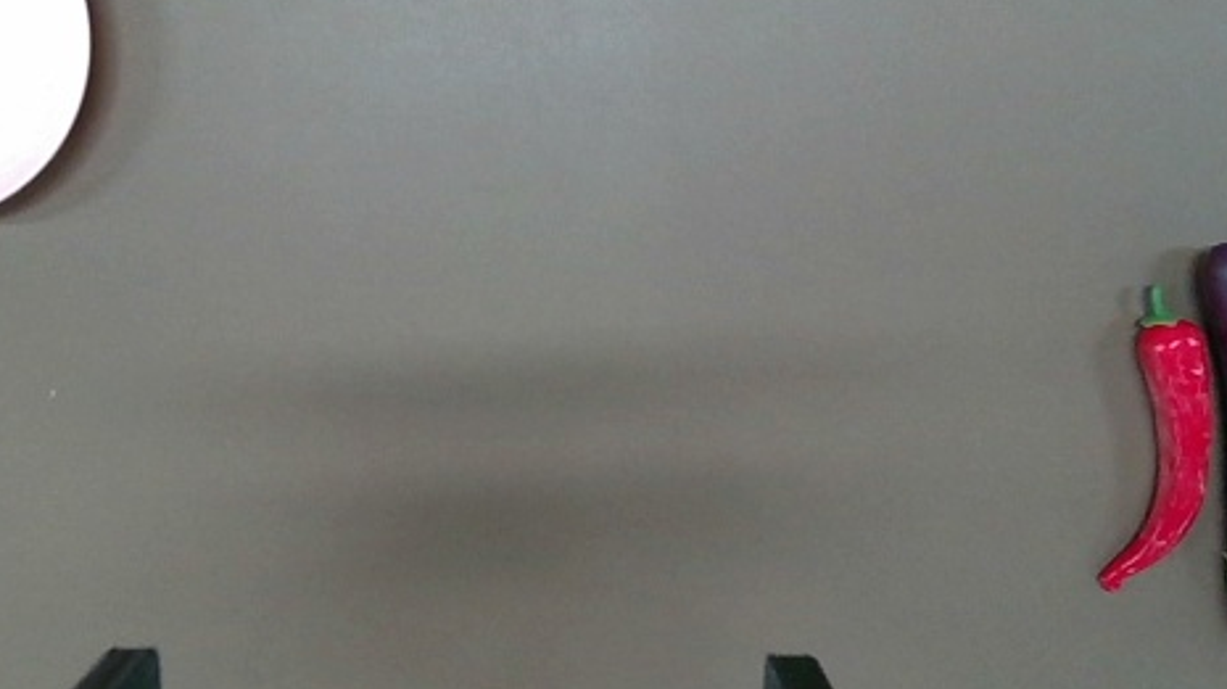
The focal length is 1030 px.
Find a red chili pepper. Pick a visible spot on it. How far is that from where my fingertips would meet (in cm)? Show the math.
Where the fingertips would meet: at (466, 675), depth ≈ 16.4 cm
Red chili pepper: at (1175, 362), depth ≈ 54.5 cm
Ahead = object depth - fingertip depth = 54.5 - 16.4 = 38.1 cm
Right of the fingertips ≈ 35.7 cm
Down from the fingertips ≈ -2.2 cm
Total distance = √(ahead² + right² + down²) = √(38.1² + 35.7² + (-2.2)²) = 52.3 cm
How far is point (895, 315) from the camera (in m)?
0.565
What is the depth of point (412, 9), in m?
0.547
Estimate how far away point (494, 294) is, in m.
0.569
